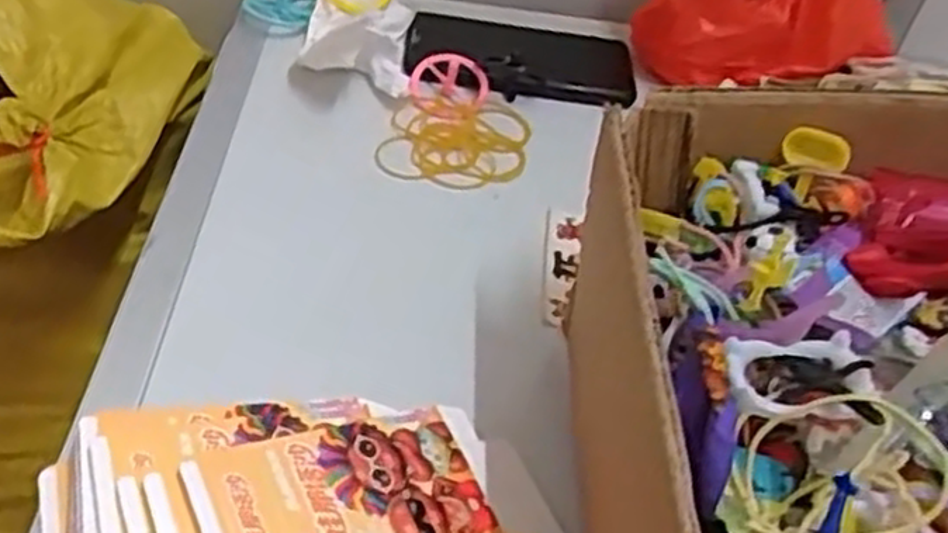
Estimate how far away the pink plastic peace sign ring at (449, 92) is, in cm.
64.3
